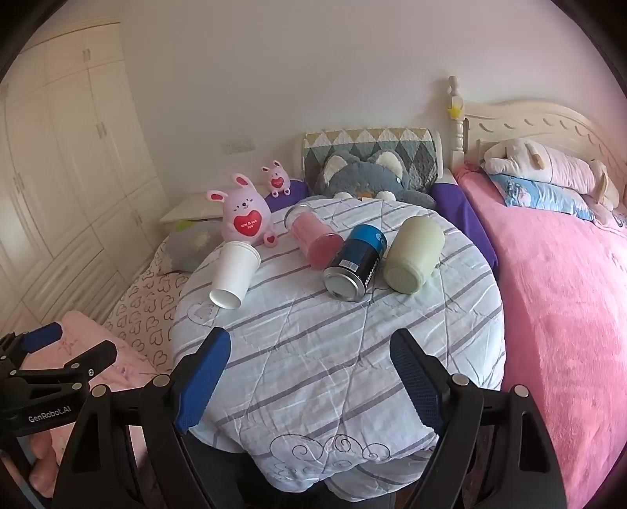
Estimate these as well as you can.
- What is the distance between the green cup seen at x=414, y=255 and the spot at pixel x=140, y=141, measured point to point? A rough figure will do.
- 2282 mm
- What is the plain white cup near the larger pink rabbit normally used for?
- Holding drinks
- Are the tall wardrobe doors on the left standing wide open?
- No, they're closed
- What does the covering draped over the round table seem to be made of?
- Fabric
- Quick one: depth of the spot at pixel x=140, y=141? A rough figure will do.
- 1507 mm
